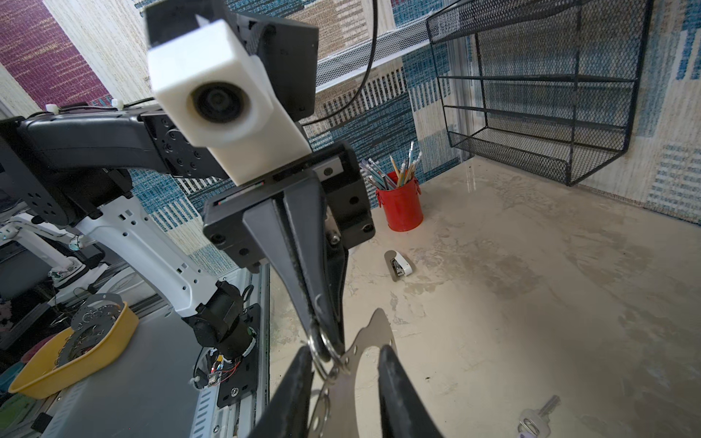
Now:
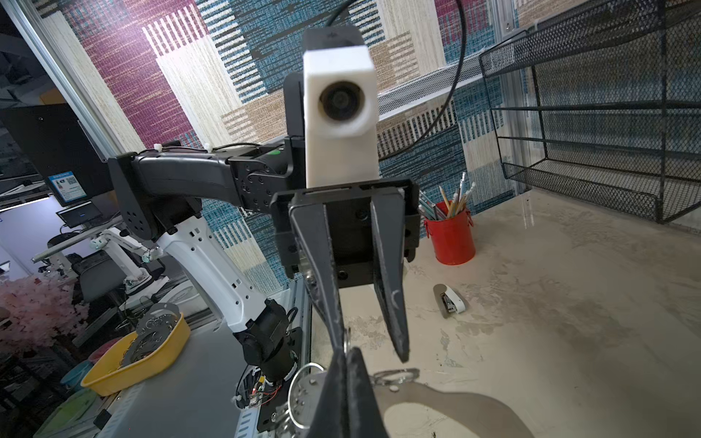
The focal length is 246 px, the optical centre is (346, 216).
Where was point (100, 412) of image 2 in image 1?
[38, 416]
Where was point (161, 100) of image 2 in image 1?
[60, 55]
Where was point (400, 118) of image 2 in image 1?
[351, 84]
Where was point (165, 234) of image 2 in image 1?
[87, 219]
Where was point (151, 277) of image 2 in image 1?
[85, 266]
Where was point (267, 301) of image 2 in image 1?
[219, 283]
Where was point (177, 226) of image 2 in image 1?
[102, 209]
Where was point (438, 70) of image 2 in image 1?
[387, 34]
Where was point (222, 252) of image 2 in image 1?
[163, 235]
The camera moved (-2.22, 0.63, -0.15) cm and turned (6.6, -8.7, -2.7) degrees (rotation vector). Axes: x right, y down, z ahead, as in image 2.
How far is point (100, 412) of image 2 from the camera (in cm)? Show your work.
In image 1: (38, 416)
Lens distortion: small, but non-square pixels can throw off triangulation
Estimated depth: about 59.7 cm
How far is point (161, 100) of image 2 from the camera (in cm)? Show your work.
In image 1: (60, 55)
Lens distortion: small, but non-square pixels can throw off triangulation
Estimated depth: about 60.4 cm
